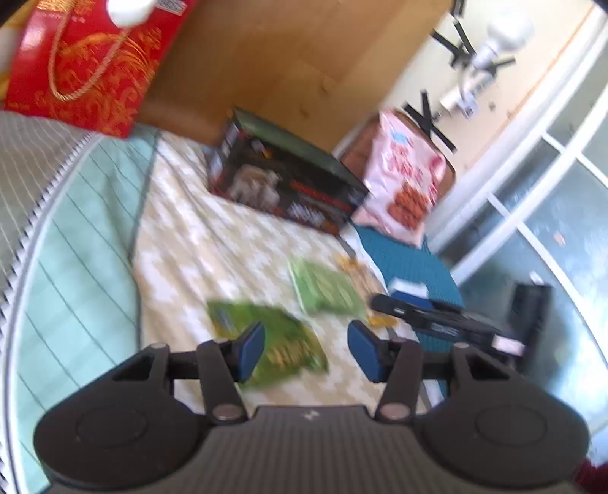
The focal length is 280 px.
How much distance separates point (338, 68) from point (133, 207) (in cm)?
37.8

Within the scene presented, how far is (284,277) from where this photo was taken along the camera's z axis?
272mm

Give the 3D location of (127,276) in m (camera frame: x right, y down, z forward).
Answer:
(-0.116, 0.009, 0.153)

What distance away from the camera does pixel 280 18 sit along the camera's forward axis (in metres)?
0.30

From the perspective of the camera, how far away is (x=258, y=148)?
0.915 ft

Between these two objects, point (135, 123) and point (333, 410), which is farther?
point (135, 123)

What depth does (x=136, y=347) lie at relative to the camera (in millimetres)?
126

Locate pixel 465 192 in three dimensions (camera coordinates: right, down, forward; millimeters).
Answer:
(447, -201, 719)

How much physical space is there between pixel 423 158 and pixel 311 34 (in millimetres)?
335

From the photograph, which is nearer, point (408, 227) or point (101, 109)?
point (101, 109)

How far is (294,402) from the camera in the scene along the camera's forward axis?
0.18 metres

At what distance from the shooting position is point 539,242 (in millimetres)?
528

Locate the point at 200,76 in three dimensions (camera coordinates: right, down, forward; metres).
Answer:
(-0.165, -0.275, 0.333)

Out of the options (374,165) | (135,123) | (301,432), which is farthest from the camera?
(374,165)

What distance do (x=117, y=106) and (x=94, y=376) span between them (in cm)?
29.6

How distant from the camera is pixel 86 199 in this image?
0.545 ft

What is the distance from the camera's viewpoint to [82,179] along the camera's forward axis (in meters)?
0.17

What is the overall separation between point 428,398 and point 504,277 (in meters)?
0.50

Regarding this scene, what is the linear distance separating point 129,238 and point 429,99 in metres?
0.60

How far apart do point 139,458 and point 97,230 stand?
0.579 feet

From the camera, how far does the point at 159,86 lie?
31.5cm

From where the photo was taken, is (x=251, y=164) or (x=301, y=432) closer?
(x=301, y=432)

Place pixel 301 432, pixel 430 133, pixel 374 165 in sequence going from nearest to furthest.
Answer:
pixel 301 432 < pixel 374 165 < pixel 430 133
